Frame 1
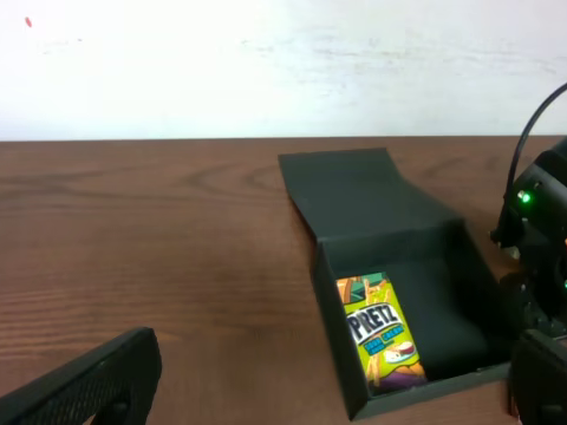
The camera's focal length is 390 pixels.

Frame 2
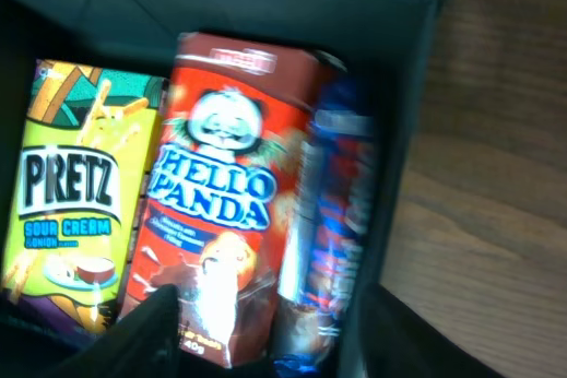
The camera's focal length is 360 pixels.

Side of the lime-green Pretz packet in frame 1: right.
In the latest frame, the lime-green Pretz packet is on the left.
